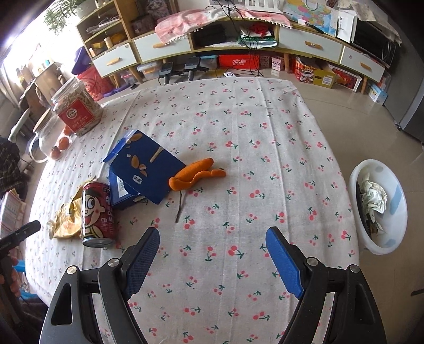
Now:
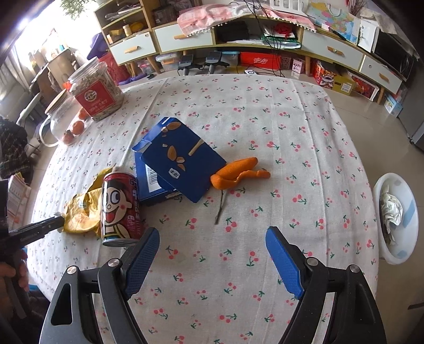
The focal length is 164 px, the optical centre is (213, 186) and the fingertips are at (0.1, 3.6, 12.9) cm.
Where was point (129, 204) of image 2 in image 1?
[102, 209]
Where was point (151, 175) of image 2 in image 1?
[120, 183]
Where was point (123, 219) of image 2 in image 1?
[97, 222]
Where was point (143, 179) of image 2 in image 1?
[115, 186]
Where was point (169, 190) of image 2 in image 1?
[135, 194]
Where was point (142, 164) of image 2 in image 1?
[112, 173]
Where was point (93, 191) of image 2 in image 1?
[77, 200]
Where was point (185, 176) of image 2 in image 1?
[147, 181]
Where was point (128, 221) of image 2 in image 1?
[101, 223]
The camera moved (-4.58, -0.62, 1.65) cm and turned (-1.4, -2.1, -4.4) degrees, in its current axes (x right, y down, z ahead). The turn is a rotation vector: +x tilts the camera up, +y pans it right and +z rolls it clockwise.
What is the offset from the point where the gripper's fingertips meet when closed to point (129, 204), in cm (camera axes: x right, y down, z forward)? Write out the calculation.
Same point in image 1: (102, 209)
Lens distortion: too large to triangulate
Depth ≈ 17.0 cm
Right of the camera ≈ -9.7 cm
Down from the camera ≈ 2.1 cm
From the fingertips = (right, down, depth) − fingertips = (-9.7, 2.1, 17.0) − (0.1, 3.6, 12.9) = (-9.8, -1.5, 4.1) cm
Would the fingertips close on that exact spot? no
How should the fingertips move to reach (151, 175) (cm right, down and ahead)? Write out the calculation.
Same point in image 1: (120, 183)
Lens distortion: too large to triangulate
Depth ≈ 19.7 cm
Right of the camera ≈ -7.8 cm
Down from the camera ≈ -1.4 cm
From the fingertips = (right, down, depth) − fingertips = (-7.8, -1.4, 19.7) − (0.1, 3.6, 12.9) = (-7.9, -5.0, 6.8) cm
Would the fingertips close on that exact spot? no
